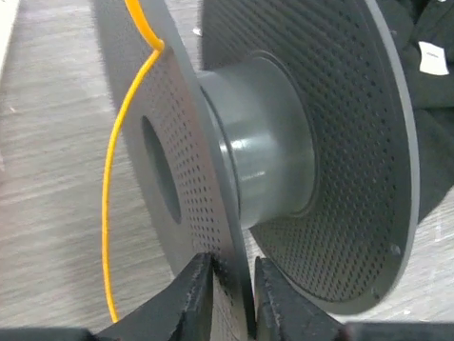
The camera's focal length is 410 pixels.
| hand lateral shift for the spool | 1.6 cm right. |
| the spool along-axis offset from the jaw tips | 5.1 cm. |
